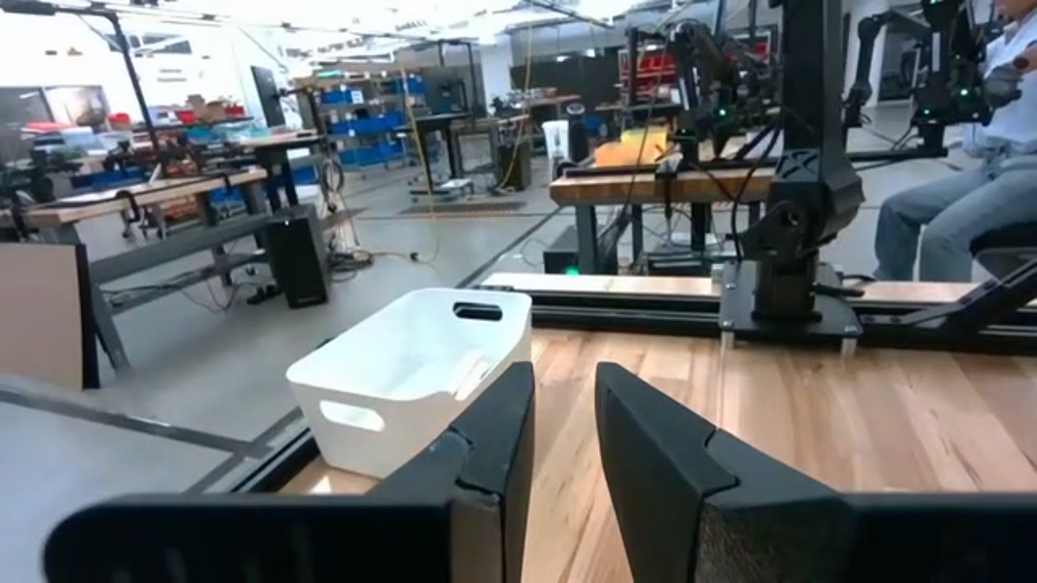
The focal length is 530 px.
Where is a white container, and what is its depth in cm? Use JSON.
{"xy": [376, 418], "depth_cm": 37.8}
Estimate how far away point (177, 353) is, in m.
2.855
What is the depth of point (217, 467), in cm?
187.2
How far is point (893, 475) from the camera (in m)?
0.342
